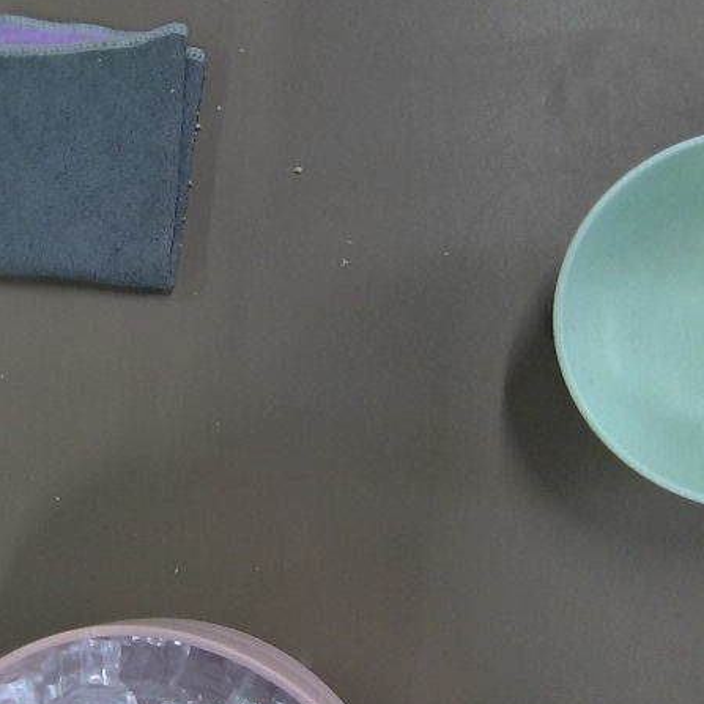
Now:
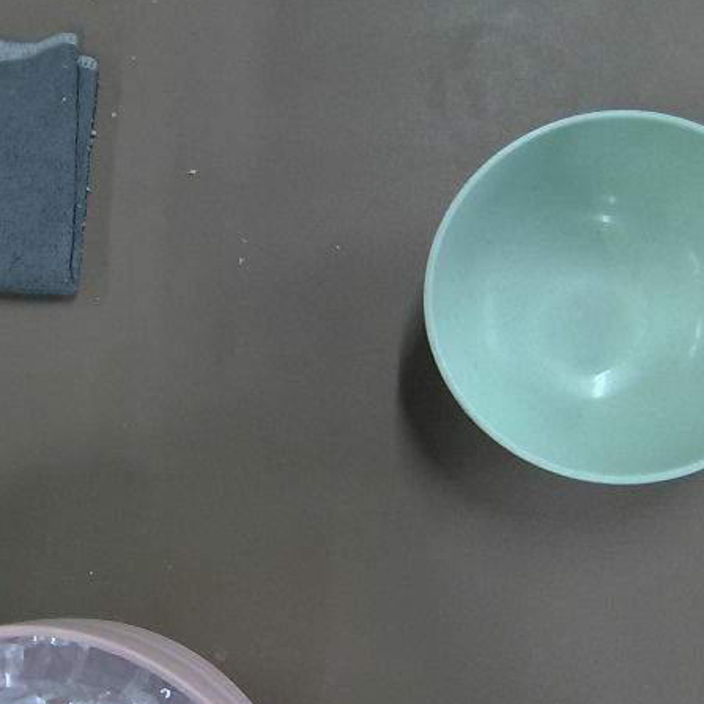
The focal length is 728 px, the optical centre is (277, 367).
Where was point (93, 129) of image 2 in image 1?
[198, 122]
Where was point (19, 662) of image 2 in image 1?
[117, 659]
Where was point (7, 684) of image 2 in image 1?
[104, 681]
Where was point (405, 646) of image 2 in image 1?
[499, 664]
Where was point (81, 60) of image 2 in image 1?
[189, 51]
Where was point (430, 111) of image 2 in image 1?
[549, 117]
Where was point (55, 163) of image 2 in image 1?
[160, 154]
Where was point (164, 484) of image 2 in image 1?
[255, 485]
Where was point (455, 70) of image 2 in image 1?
[577, 77]
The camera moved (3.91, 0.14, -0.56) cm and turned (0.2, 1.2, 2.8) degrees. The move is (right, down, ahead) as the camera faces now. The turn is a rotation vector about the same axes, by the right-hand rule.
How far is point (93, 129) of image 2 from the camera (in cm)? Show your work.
In image 1: (198, 122)
Lens distortion: small
With the camera's turn undone = (198, 122) rotated by (-0.2, -1.2, -2.8) degrees = (171, 129)
Parallax in x = 171 − 93 = 78 px
Pixels from centre = 171 − 277 = -106 px
Depth = (focal length × move right − pixels from centre × move ahead) ÷ parallax = (728 × 3.91 − (-106) × (-0.56)) ÷ 78 = (2846.48 − 59.36) ÷ 78 = 2787.12 ÷ 78 = 35.7 cm
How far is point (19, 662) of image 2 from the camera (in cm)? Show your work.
In image 1: (117, 659)
Lens distortion: small
With the camera's turn undone = (117, 659) rotated by (-0.2, -1.2, -2.8) degrees = (115, 671)
Parallax in x = 115 − 19 = 96 px
Pixels from centre = 115 − 277 = -162 px
Depth = (focal length × move right − pixels from centre × move ahead) ÷ parallax = (728 × 3.91 − (-162) × (-0.56)) ÷ 96 = (2846.48 − 90.72) ÷ 96 = 2755.76 ÷ 96 = 28.7 cm
